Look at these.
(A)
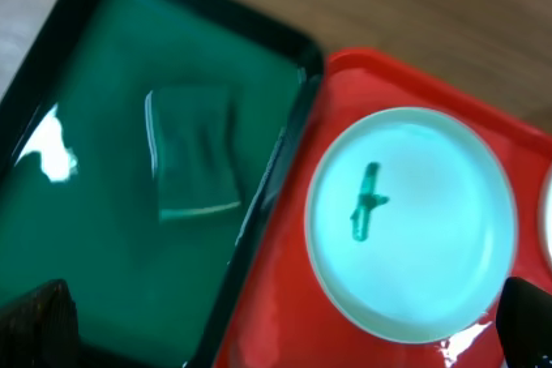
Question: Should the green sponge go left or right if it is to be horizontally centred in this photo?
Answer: Right.

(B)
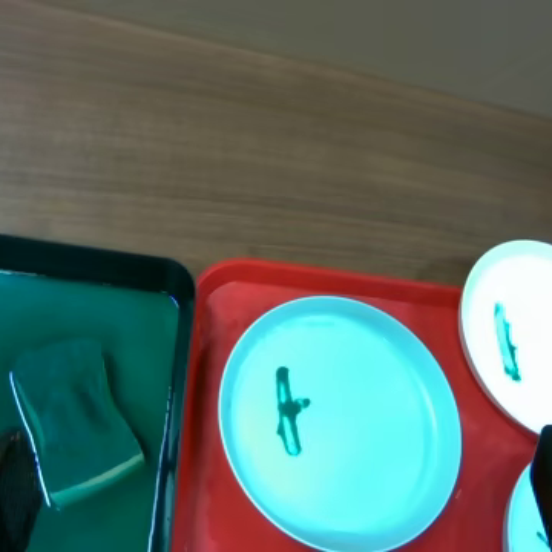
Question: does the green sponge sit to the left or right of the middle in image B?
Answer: Left.

